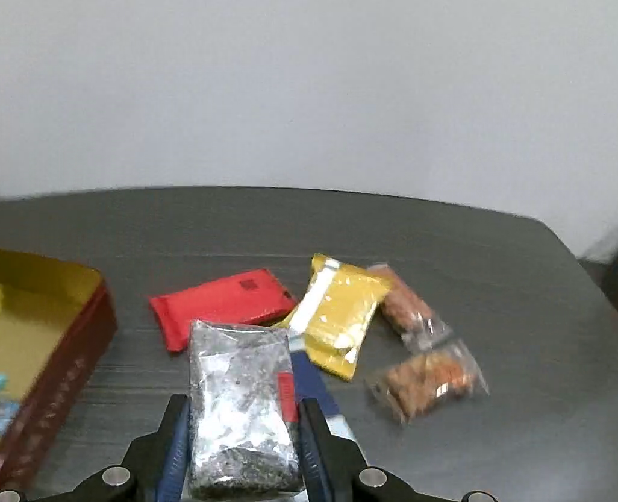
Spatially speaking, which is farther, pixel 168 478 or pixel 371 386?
pixel 371 386

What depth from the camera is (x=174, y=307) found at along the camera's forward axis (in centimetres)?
28.2

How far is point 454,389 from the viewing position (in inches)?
10.11

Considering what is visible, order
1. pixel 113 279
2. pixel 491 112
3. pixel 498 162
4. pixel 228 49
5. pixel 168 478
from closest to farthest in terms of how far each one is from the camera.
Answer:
pixel 168 478
pixel 113 279
pixel 228 49
pixel 491 112
pixel 498 162

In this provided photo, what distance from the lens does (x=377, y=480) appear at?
0.074 metres

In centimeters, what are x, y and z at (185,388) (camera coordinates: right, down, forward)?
(-8.6, 9.7, 23.9)

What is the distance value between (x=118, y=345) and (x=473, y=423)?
0.296 m

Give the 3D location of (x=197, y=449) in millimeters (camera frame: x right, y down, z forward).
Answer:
(-33, 60, 98)

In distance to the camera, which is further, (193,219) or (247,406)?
(193,219)

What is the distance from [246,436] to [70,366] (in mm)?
166

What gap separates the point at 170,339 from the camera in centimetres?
25.8

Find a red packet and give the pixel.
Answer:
(217, 305)

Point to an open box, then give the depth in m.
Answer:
[61, 384], 0.186 m

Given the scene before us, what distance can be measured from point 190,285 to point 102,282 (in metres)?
0.098

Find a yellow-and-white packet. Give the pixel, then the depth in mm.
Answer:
(338,317), 293 mm

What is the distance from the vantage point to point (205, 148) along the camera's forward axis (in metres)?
0.453

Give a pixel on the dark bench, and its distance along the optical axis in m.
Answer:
[512,444], 0.247 m

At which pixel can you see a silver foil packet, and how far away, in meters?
(241, 414), 0.109 meters

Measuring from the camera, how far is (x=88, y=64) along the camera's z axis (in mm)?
347

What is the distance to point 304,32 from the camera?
0.392m

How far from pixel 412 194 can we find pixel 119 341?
1.509ft

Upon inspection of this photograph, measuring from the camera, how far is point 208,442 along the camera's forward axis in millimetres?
100
